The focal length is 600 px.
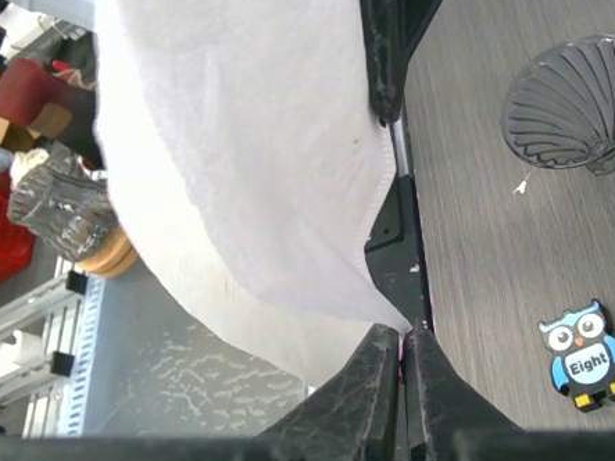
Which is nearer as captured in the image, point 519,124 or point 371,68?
point 371,68

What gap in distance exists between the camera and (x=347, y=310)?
0.143 metres

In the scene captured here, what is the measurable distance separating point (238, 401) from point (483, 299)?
10.66 inches

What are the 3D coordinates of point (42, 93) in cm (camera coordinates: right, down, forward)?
(-29.0, -15.1, 73.7)

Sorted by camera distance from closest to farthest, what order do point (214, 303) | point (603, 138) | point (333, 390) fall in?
point (333, 390)
point (214, 303)
point (603, 138)

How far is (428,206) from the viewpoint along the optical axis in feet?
1.821

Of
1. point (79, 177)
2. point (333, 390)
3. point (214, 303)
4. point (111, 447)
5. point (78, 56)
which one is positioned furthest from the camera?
point (78, 56)

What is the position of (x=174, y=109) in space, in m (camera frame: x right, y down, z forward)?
(-0.028, -0.026, 0.136)

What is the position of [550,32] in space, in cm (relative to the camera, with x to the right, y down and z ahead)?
(22.9, -18.7, 54.6)

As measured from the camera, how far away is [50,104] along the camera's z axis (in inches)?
29.32

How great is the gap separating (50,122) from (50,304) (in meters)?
0.273

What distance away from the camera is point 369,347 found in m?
0.120

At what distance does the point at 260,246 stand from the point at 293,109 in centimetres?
3.6

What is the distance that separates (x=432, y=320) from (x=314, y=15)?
38.6cm

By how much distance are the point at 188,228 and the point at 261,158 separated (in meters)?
0.024

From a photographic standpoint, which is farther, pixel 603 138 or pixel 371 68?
pixel 603 138

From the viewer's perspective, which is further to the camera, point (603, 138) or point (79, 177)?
point (79, 177)

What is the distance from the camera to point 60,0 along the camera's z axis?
1.519 feet

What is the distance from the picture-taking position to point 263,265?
5.53 inches

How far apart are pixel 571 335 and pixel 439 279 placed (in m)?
0.139

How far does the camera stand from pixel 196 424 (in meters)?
0.625

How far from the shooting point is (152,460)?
0.035 meters

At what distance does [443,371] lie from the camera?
10.4 cm
